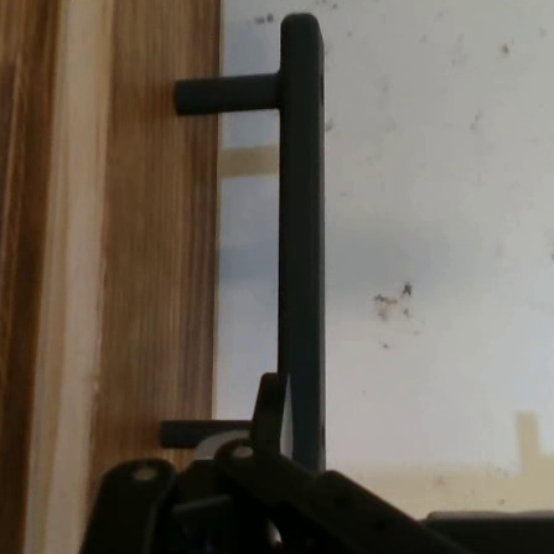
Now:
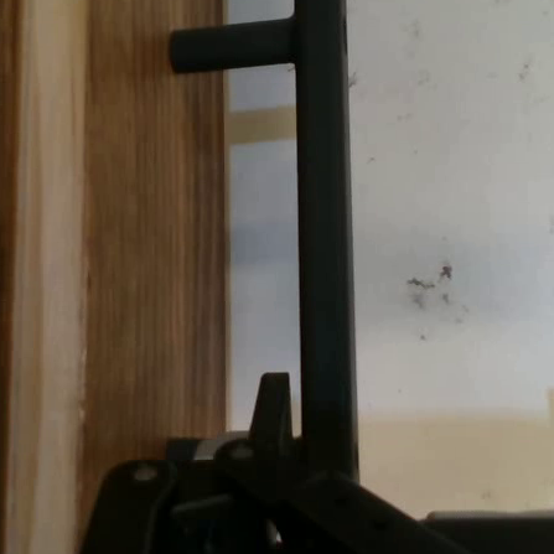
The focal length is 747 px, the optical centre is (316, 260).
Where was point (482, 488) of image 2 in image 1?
[434, 479]
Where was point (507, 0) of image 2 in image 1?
[462, 61]
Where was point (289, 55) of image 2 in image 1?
[275, 102]
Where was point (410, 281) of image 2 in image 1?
[376, 298]
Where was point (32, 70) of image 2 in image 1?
[65, 108]
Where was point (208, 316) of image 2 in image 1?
[199, 324]
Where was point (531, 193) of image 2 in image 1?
[480, 225]
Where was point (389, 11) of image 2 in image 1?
[362, 68]
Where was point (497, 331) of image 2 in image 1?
[449, 342]
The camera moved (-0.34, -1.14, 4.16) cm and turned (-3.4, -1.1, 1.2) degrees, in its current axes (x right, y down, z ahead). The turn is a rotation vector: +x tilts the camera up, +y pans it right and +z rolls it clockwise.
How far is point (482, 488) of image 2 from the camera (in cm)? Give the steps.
In image 1: (434, 479)
Lens distortion: small
Without the rotation = (434, 479) rotated by (3.4, 1.1, -1.2) degrees = (451, 430)
Shift in y = 430 − 488 = -58 px
Pixels from centre = 430 − 260 = 170 px
Depth = (focal length × move down − pixels from centre × move ahead) ÷ shift = (747 × (-1.14) − 170 × 4.16) ÷ (-58) = (-851.58 − 707.2) ÷ (-58) = -1558.78 ÷ (-58) = 26.9 cm
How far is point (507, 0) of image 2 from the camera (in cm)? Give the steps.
In image 1: (462, 61)
Lens distortion: small
Without the rotation = (462, 61) rotated by (3.4, 1.1, -1.2) degrees = (475, 9)
Shift in x = 475 − 507 = -32 px
Pixels from centre = 475 − 316 = 159 px
Depth = (focal length × move right − pixels from centre × move ahead) ÷ shift = (747 × (-0.34) − 159 × 4.16) ÷ (-32) = (-253.98 − 661.44) ÷ (-32) = -915.42 ÷ (-32) = 28.6 cm
